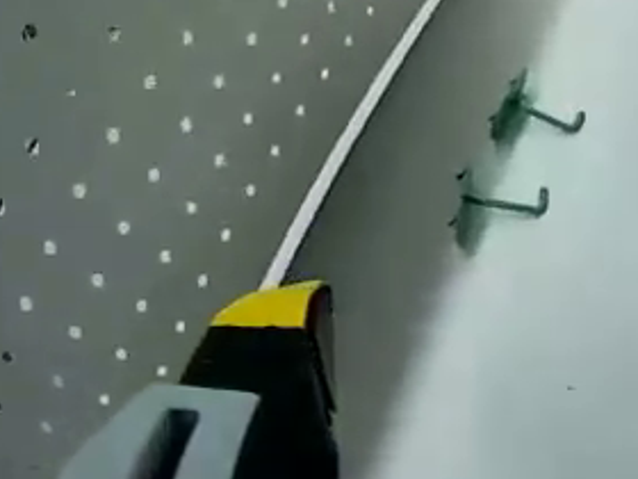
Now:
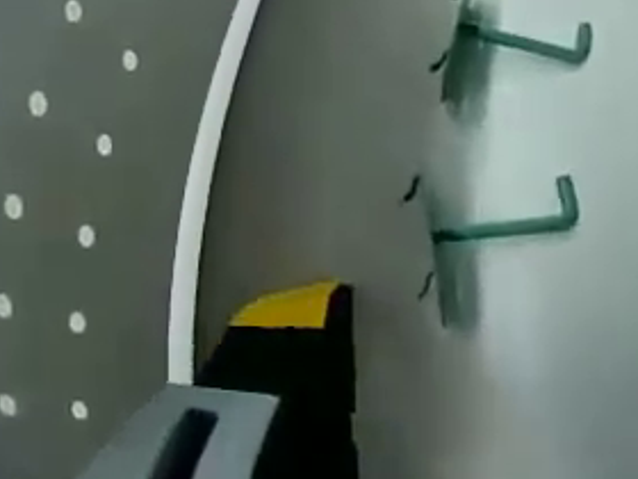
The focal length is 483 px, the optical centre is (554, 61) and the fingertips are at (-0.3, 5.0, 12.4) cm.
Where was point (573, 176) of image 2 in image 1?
[549, 189]
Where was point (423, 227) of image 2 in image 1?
[462, 195]
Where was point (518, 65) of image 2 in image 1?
[538, 128]
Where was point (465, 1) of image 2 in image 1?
[519, 87]
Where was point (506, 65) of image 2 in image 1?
[532, 127]
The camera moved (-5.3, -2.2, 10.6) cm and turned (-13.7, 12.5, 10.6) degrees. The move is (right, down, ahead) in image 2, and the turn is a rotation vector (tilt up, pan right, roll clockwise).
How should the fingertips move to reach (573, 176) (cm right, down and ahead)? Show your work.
Same point in image 1: (549, 189)
Lens distortion: small
Without the rotation = (549, 189) rotated by (13.7, -12.5, -10.6) degrees = (457, 81)
Disparity in x = 457 − 573 = -116 px
Pixels from centre = 457 − 554 = -97 px
Depth = (focal length × move right − pixels from centre × move ahead) / disparity = (483 × (-5.3) − (-97) × 10.6) / (-116) = (-2559.9 − (-1028.2)) / (-116) = -1531.7 / (-116) = 13.2 cm
Right of the camera = (x − centre x) × depth / focal length = (573 − 554) × 13.2 / 483 = 0.5 cm
Down from the camera = (y − centre y) × depth / focal length = (176 − 61) × 13.2 / 483 = 3.1 cm
From the fingertips = (right, down, depth) − fingertips = (0.5, 3.1, 13.2) − (-0.3, 5.0, 12.4) = (0.8, -1.9, 0.8) cm
Between the fingers? no
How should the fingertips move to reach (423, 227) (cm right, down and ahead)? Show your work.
Same point in image 1: (462, 195)
Lens distortion: large, but it mostly cancels out here
Without the rotation = (462, 195) rotated by (13.7, -12.5, -10.6) degrees = (370, 106)
Disparity in y = 106 − 227 = -121 px
Pixels from centre = 106 − 61 = 45 px
Depth = (focal length × move down − pixels from centre × move ahead) / disparity = (483 × (-2.2) − 45 × 10.6) / (-121) = (-1062.6 − 477) / (-121) = -1539.6 / (-121) = 12.7 cm
Right of the camera ≈ -3.7 cm
Down from the camera ≈ 4.6 cm
From the fingertips = (right, down, depth) − fingertips = (-3.7, 4.6, 12.7) − (-0.3, 5.0, 12.4) = (-3.4, -0.4, 0.3) cm
Between the fingers? maybe
